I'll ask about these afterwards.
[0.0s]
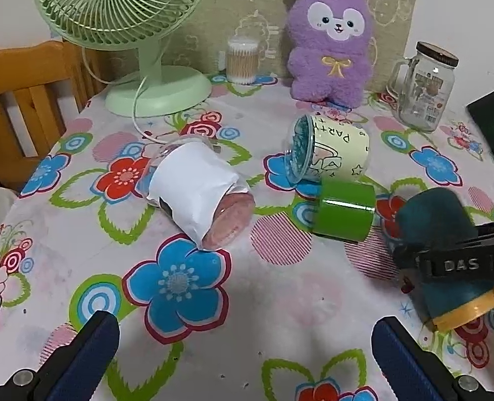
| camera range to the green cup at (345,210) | 0.24 metres |
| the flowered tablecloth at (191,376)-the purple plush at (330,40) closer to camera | the flowered tablecloth |
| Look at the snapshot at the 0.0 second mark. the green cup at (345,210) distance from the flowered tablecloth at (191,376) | 0.17 metres |
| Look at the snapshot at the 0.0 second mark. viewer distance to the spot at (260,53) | 0.52 metres |
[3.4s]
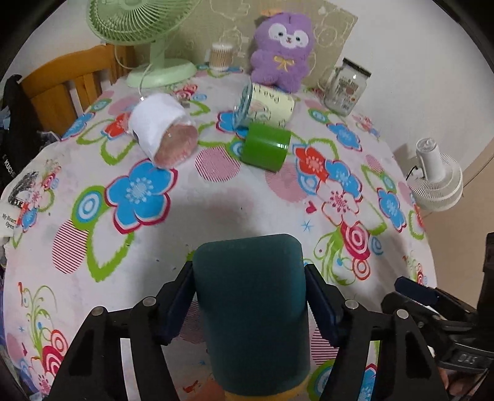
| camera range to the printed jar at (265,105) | 0.21 metres |
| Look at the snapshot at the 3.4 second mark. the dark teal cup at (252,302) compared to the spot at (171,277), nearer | the dark teal cup at (252,302) |
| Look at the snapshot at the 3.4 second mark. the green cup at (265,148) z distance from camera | 0.19 metres |
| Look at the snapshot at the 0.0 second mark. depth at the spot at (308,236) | 0.27 metres |
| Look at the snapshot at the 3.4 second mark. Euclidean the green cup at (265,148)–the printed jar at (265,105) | 0.07 metres |
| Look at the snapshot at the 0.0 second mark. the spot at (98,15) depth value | 0.27 metres |
